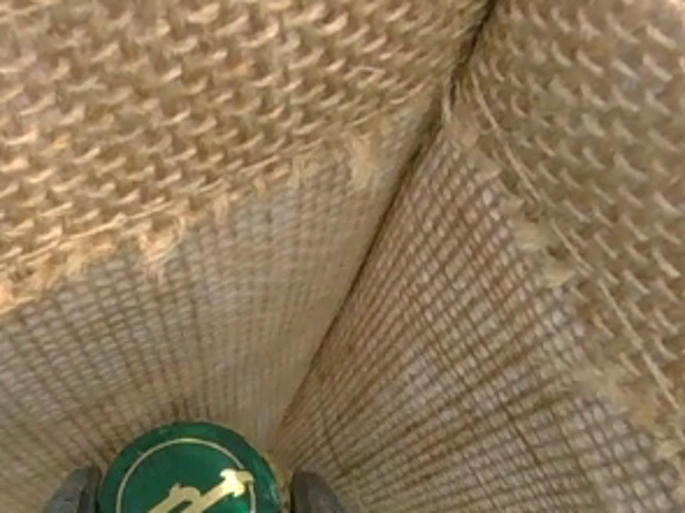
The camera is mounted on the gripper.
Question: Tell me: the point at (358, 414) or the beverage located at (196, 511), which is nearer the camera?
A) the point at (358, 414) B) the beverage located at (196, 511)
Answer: B

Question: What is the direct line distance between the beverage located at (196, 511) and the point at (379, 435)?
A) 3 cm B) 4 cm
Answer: B

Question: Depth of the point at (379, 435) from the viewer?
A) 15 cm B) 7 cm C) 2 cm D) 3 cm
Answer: A

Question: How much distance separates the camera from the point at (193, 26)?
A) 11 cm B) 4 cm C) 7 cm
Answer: C

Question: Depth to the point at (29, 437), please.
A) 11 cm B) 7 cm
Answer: A

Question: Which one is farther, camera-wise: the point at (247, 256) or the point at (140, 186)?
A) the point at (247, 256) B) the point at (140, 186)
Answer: A

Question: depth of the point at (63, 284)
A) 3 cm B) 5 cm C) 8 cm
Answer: C

